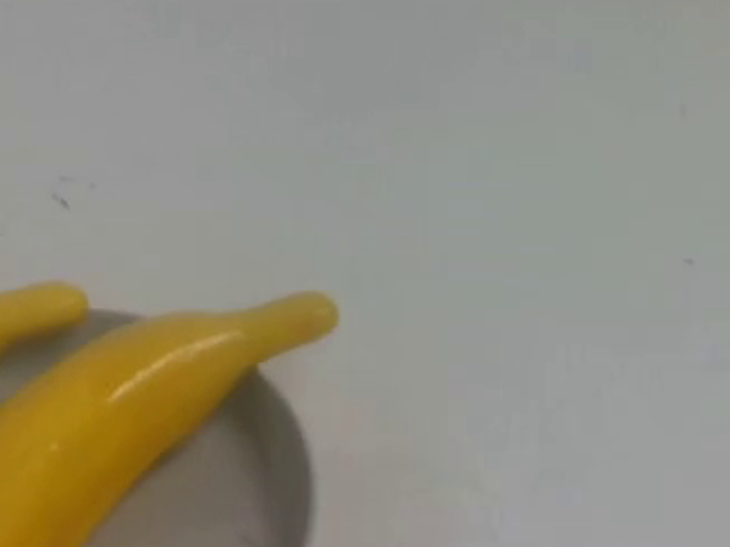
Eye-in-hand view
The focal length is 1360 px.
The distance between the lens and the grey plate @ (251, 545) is 35.2 centimeters.
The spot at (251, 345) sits 38.4 centimeters from the camera.
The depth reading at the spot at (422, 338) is 42.1 centimeters.
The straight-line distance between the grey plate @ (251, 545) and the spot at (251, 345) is 5.9 centimeters.
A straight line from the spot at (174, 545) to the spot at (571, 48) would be 31.3 centimeters long.
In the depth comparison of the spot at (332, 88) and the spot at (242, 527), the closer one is the spot at (242, 527).
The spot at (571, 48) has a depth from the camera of 58.2 centimeters.
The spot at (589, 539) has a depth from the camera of 34.5 centimeters.
